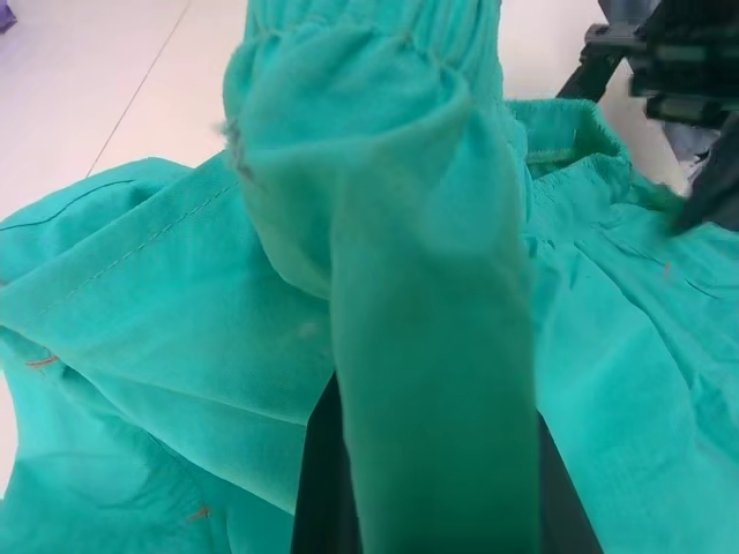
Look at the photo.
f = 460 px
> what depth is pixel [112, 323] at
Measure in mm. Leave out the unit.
105
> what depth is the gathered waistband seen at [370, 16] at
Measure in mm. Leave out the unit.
72
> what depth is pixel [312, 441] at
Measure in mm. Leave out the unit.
68
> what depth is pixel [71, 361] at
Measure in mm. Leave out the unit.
108
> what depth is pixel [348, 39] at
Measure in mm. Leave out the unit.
72
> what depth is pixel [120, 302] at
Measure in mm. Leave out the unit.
106
